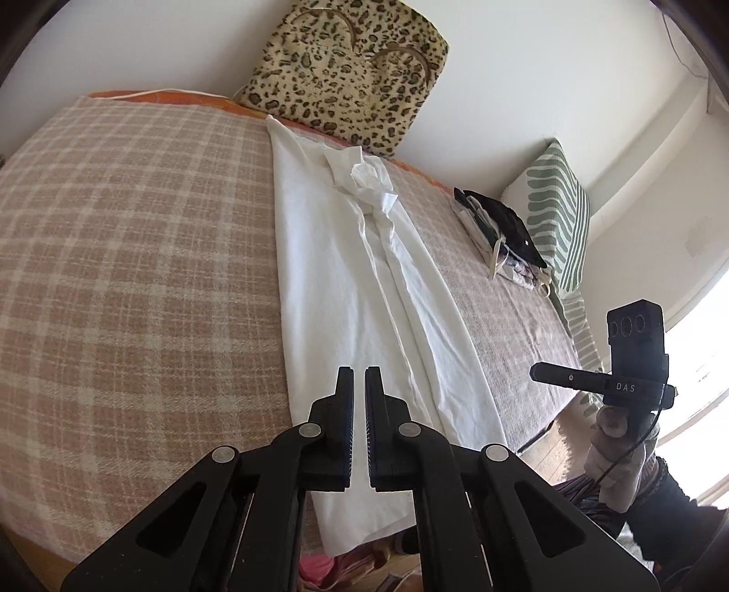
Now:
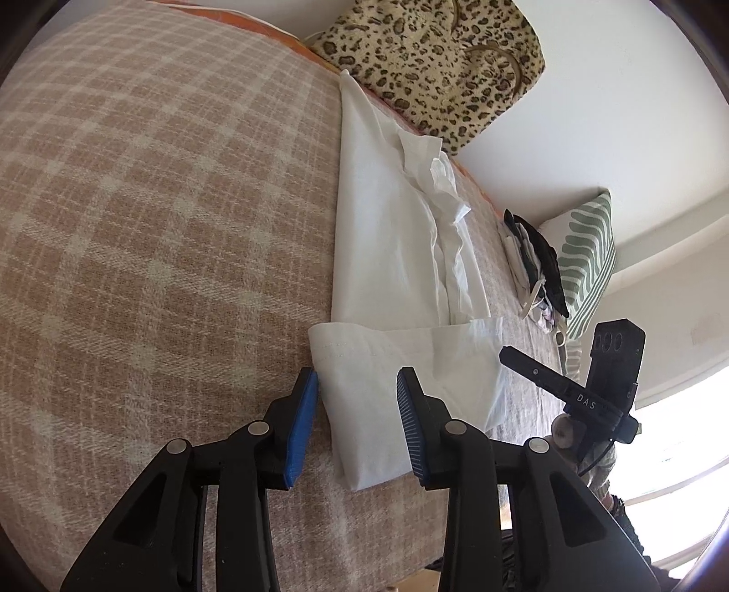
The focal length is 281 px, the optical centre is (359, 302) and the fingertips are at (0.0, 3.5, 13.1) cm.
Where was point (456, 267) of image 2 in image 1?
[393, 246]
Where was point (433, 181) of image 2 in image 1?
[357, 183]
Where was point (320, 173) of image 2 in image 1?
[259, 204]
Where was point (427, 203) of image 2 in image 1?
[355, 202]
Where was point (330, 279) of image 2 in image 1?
[276, 276]
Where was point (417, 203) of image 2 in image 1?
[345, 204]
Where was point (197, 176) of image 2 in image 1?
[171, 229]
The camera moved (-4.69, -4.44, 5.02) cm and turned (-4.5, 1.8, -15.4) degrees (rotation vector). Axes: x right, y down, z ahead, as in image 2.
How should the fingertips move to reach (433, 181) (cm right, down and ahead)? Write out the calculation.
In image 1: (357, 183)
Lens distortion: too large to triangulate
Estimated depth ≈ 25.9 cm
Right of the camera ≈ 7.6 cm
Down from the camera ≈ -12.2 cm
From the fingertips = (right, down, depth) - fingertips = (7.6, -12.2, 25.9) - (0.0, 3.5, 13.1) = (7.6, -15.7, 12.8) cm
Between the fingers? no
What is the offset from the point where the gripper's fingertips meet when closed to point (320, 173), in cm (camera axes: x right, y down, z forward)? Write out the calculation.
In image 1: (259, 204)
Lens distortion: too large to triangulate
Estimated depth ≈ 19.9 cm
Right of the camera ≈ -3.0 cm
Down from the camera ≈ -9.9 cm
From the fingertips = (right, down, depth) - fingertips = (-3.0, -9.9, 19.9) - (0.0, 3.5, 13.1) = (-3.0, -13.4, 6.8) cm
Between the fingers? no
